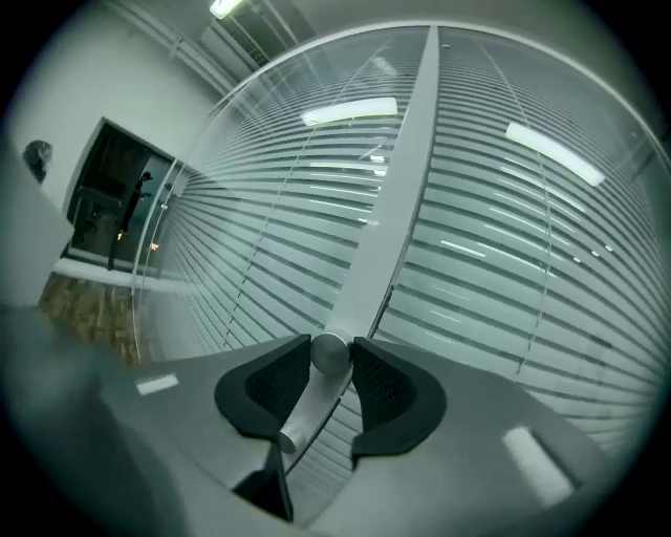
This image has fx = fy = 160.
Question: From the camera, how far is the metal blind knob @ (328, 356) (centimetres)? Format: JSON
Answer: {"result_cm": 10.1}

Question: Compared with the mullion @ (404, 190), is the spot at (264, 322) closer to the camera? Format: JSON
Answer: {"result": false}

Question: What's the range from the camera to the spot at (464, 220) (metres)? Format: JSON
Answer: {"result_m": 0.115}

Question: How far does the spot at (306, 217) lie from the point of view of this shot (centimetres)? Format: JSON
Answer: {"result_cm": 18.8}

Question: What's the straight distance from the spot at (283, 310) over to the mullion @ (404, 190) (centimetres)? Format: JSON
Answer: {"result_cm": 17.2}

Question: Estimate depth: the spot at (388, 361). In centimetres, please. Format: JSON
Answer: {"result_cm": 6.4}

